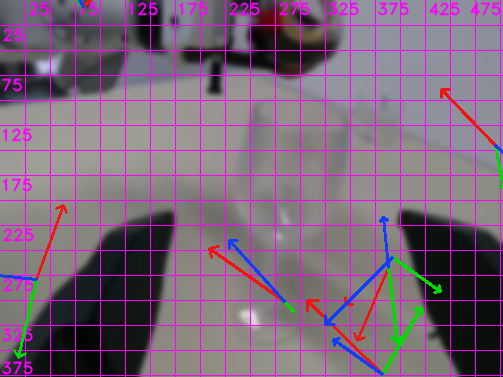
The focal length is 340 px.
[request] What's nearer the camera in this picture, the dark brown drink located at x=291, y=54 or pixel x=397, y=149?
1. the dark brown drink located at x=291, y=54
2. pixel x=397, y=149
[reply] 1
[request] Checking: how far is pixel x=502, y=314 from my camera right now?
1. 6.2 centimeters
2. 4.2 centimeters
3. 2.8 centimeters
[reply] 1
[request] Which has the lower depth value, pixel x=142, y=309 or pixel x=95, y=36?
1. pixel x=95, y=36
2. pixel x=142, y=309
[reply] 2
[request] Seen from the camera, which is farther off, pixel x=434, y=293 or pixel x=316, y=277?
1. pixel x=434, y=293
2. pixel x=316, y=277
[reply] 2
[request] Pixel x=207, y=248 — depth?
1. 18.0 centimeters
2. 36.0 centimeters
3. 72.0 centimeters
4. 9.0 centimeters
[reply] 2
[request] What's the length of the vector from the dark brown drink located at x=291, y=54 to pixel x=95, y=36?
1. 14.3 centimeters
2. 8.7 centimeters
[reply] 1
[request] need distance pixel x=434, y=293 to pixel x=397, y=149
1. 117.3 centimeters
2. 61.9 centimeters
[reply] 2
